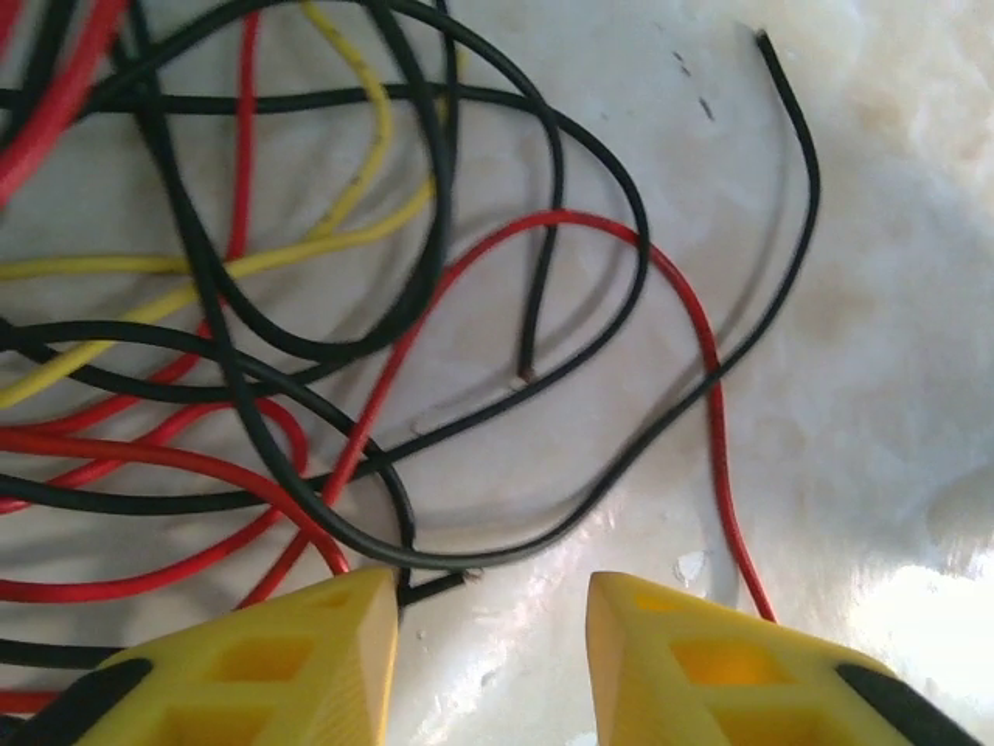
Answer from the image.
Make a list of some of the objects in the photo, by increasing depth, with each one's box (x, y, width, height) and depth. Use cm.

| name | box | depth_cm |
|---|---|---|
| red wire | [0, 0, 129, 208] | 7.5 |
| black wire | [0, 87, 651, 389] | 9.7 |
| black wire | [0, 84, 641, 320] | 9.9 |
| black wire | [0, 639, 123, 31] | 10.2 |
| red wire | [0, 399, 309, 115] | 11.2 |
| red wire | [33, 12, 226, 423] | 11.3 |
| yellow wire | [0, 0, 433, 409] | 11.4 |
| black wire | [435, 0, 26, 180] | 13.4 |

